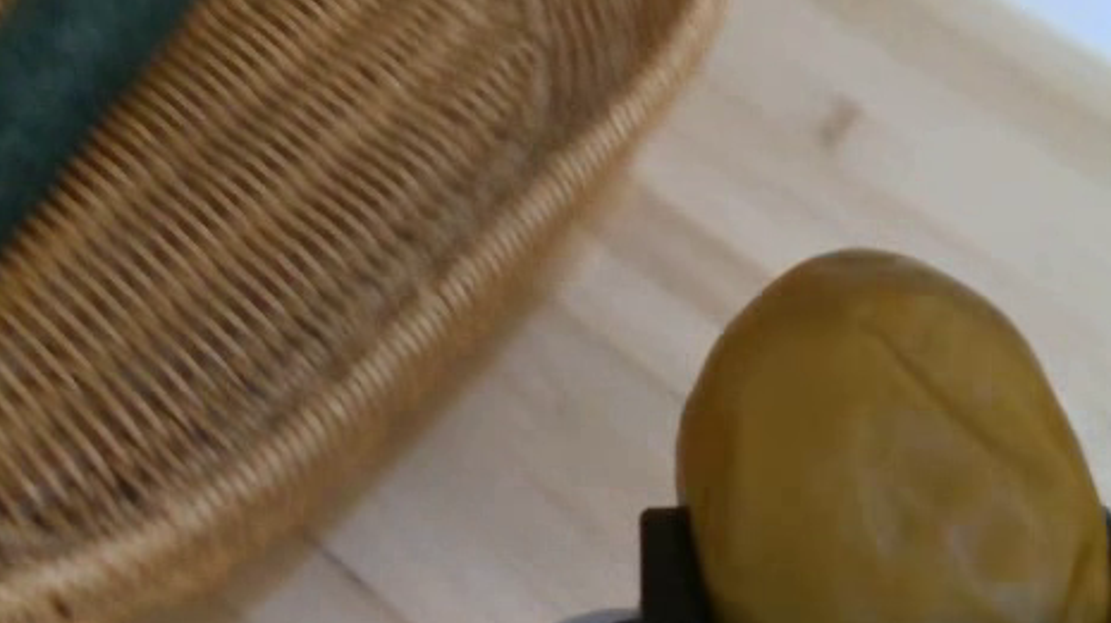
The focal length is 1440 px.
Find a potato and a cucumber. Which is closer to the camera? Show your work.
Potato: at (897, 526), depth ≈ 14.9 cm
Cucumber: at (60, 46), depth ≈ 35.3 cm
Compare the depths: 14.9 < 35.3
Answer: potato
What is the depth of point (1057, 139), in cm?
44.5
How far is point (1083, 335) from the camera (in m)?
0.408
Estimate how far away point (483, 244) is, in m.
0.315
